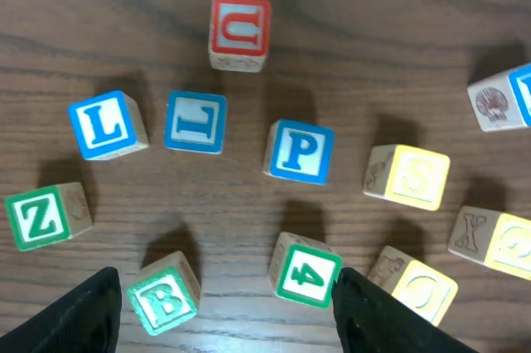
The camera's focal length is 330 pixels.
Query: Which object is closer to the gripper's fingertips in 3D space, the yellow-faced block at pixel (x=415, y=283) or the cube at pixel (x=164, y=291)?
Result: cube
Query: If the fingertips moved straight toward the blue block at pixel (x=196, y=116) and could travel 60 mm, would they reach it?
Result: No
